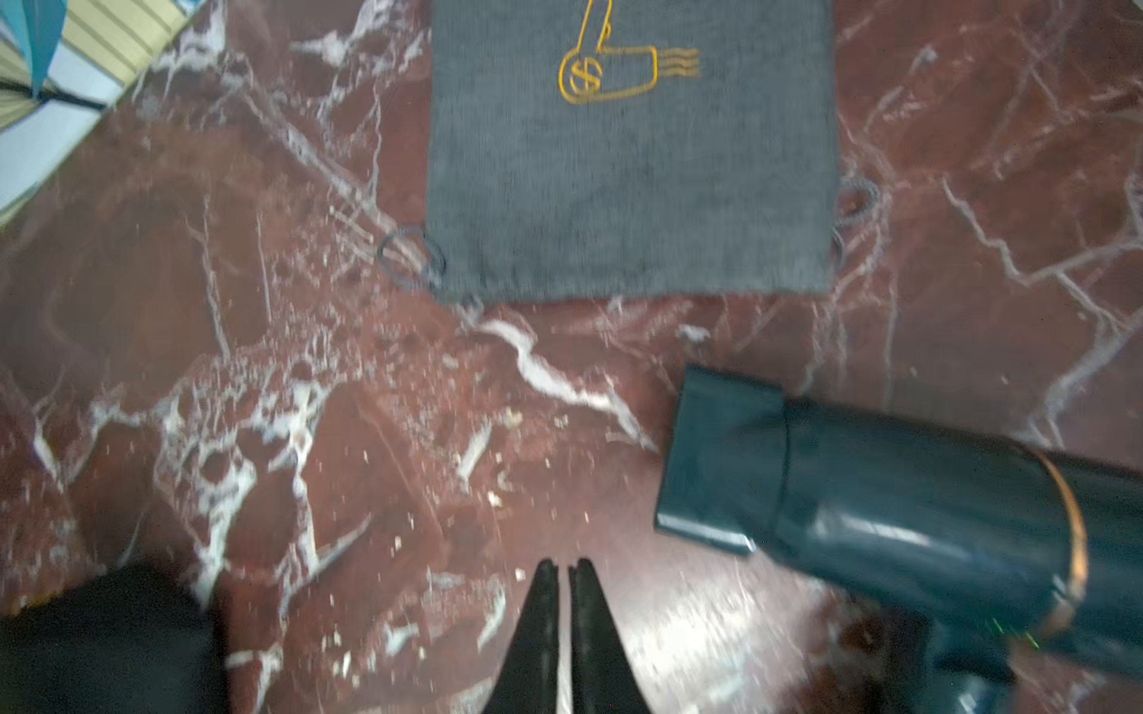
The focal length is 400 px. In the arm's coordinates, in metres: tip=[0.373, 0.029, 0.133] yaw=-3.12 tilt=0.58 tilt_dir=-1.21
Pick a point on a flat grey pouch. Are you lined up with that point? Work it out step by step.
Flat grey pouch: pixel (631, 174)
Where the gripper would land: (611, 472)
Offset right in the image ≈ 0.011 m
Offset up in the image ≈ 0.145 m
Image right, in the arm's axes = (cos(yaw), sin(yaw)) = (cos(-3.12), sin(-3.12)) = (-1.000, -0.022)
Image up, in the arm's axes = (-sin(yaw), cos(yaw)) = (0.022, -1.000)
Move = offset right × image right + offset up × image up = 0.011 × (-1.000, -0.022) + 0.145 × (0.022, -1.000) = (-0.008, -0.145) m
Target = tip + move = (0.373, 0.029) + (-0.008, -0.145) = (0.365, -0.116) m
Length of the move = √((-0.008)² + (-0.145)²) = 0.145 m
Lined up (within 0.02 m)? 0.145 ≥ 0.02, so no
